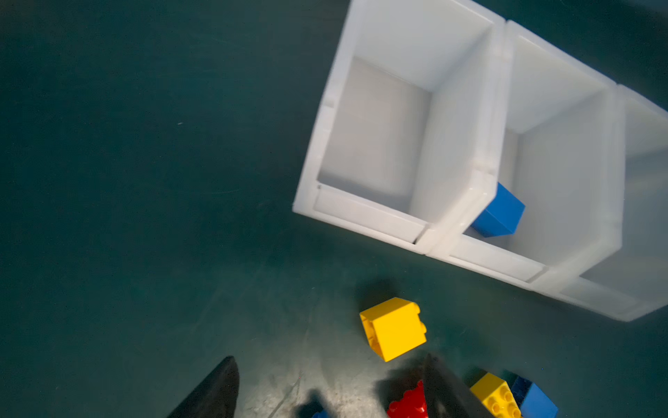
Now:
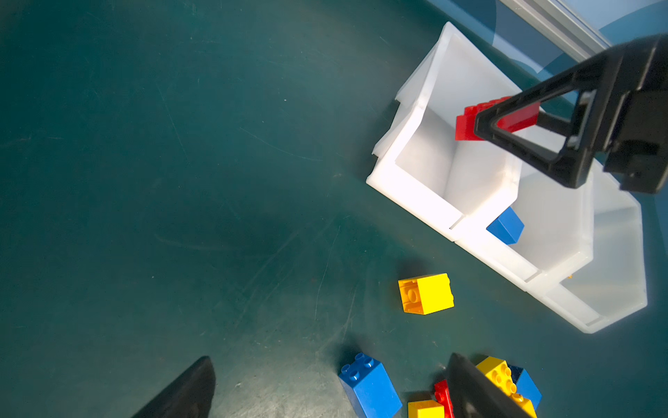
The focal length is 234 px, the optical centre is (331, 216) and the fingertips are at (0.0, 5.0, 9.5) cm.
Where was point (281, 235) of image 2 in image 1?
[202, 298]
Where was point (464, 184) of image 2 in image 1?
[430, 177]
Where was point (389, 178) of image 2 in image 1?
[317, 201]
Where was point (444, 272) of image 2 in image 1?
[412, 297]
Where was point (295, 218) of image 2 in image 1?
[216, 273]
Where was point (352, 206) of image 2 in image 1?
[289, 236]
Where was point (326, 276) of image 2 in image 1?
[265, 332]
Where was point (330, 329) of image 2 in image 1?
[283, 386]
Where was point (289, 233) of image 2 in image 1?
[211, 292]
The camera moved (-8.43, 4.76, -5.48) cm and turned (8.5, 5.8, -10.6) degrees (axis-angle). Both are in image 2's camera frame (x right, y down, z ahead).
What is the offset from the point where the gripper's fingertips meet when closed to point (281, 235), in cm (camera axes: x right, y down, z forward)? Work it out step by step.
Match in image 1: (202, 298)
Lens distortion: small
Corrected for the turn = (202, 298) rotated by (-8.5, -5.8, 10.6) degrees = (141, 315)
Shift in x = 141 - 281 = -140 px
Pixels from centre = 141 - 331 = -190 px
Depth = (focal length * move right - pixels from centre * move ahead) / shift = (234 * (-8.43) - (-190) * (-5.48)) / (-140) = (-1972.62 - 1041.2) / (-140) = -3013.82 / (-140) = 21.5 cm
Right of the camera ~ -4.5 cm
Down from the camera ~ 1.6 cm
Offset = (right, down, depth) - fingertips = (-4.5, 1.6, 21.5) - (0.0, 5.0, 9.5) = (-4.5, -3.4, 12.0) cm
If I closed now, would that point be between the fingertips? no
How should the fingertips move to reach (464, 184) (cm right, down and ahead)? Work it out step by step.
Match in image 1: (430, 177)
Lens distortion: small
Corrected for the turn = (430, 177) rotated by (-8.5, -5.8, 10.6) degrees = (405, 229)
Shift in x = 405 - 464 = -59 px
Pixels from centre = 405 - 331 = 74 px
Depth = (focal length * move right - pixels from centre * move ahead) / shift = (234 * (-8.43) - 74 * (-5.48)) / (-59) = (-1972.62 - (-405.52)) / (-59) = -1567.1 / (-59) = 26.6 cm
Right of the camera ~ 15.2 cm
Down from the camera ~ -3.4 cm
Offset = (right, down, depth) - fingertips = (15.2, -3.4, 26.6) - (0.0, 5.0, 9.5) = (15.2, -8.4, 17.1) cm
If I closed now, would that point be between the fingertips? no
